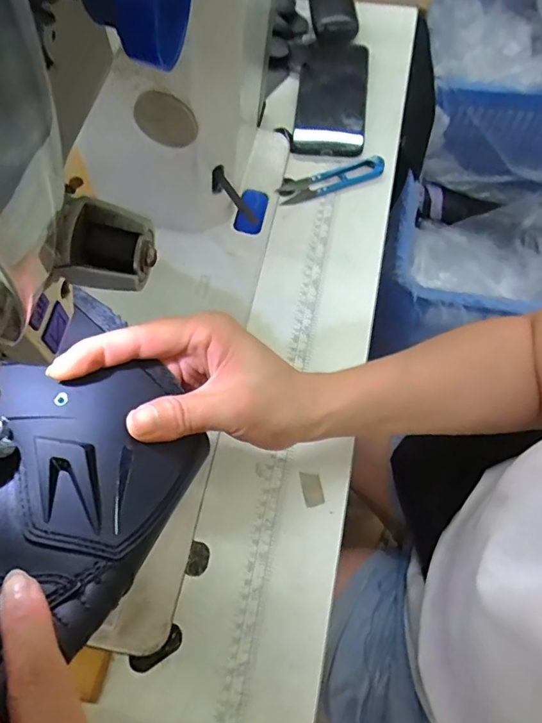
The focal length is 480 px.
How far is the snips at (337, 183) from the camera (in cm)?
51.5
